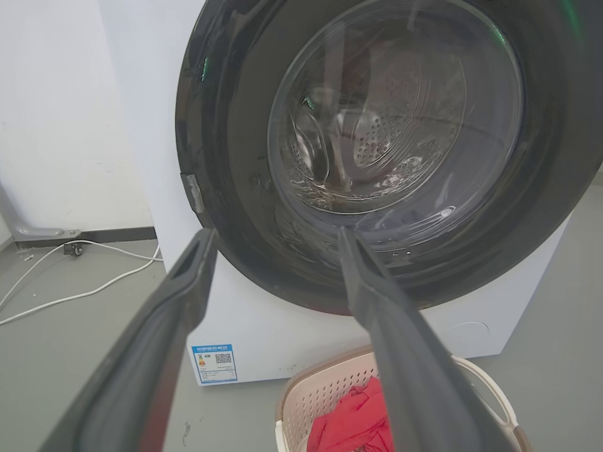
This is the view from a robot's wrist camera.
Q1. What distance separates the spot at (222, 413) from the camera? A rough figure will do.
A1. 60 centimetres

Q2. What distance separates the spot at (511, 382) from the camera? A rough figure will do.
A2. 63 centimetres

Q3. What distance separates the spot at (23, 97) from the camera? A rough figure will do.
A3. 81 centimetres

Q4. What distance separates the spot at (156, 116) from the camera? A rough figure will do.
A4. 32 centimetres

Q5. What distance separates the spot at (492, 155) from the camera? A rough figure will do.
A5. 41 centimetres

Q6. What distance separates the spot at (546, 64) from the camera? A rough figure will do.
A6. 33 centimetres

